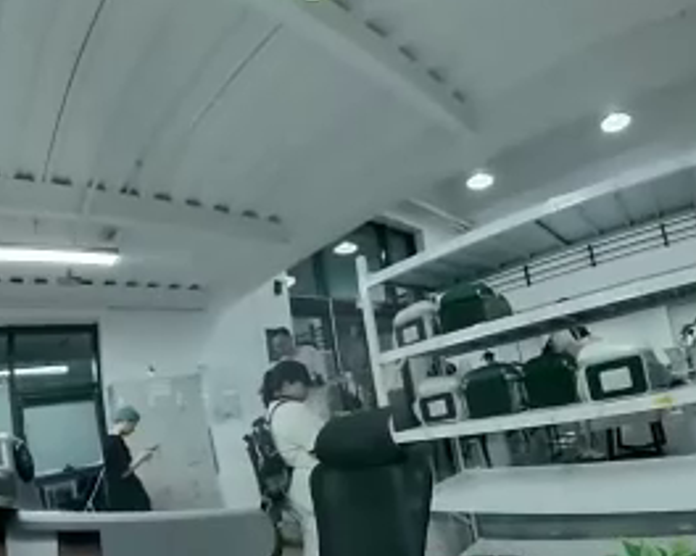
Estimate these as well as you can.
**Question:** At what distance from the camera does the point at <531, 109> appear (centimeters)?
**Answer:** 224.4 cm

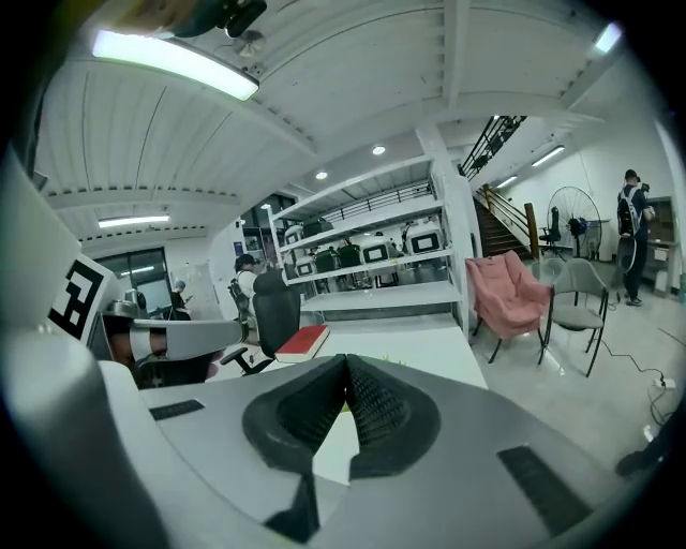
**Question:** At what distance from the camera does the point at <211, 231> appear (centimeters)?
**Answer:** 367.8 cm

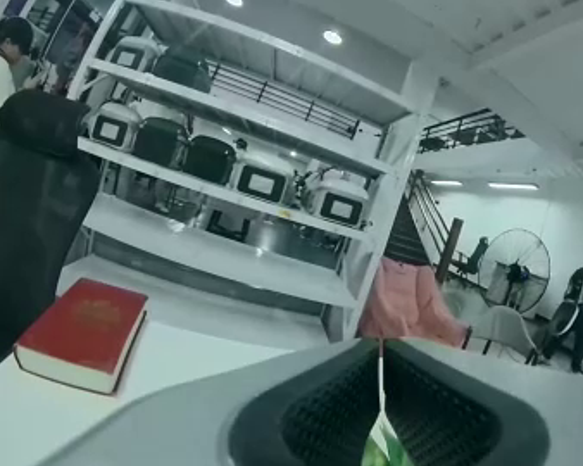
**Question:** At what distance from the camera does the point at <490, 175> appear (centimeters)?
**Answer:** 443.6 cm

